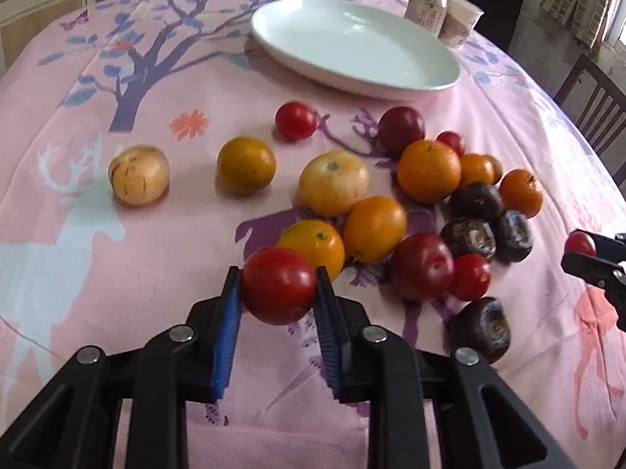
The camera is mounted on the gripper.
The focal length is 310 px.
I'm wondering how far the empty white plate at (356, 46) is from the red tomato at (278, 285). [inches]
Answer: Around 13.5 inches.
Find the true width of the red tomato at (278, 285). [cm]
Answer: Around 2.7 centimeters.
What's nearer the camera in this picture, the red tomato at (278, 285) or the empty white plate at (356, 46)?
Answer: The red tomato.
